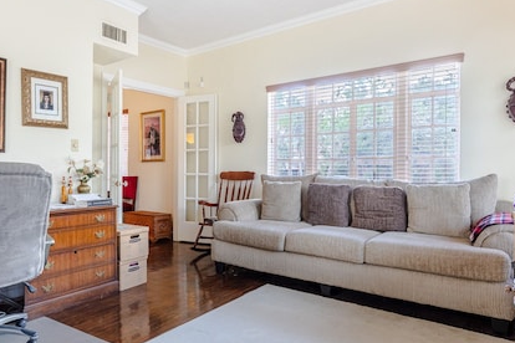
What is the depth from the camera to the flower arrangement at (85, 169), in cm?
340.0
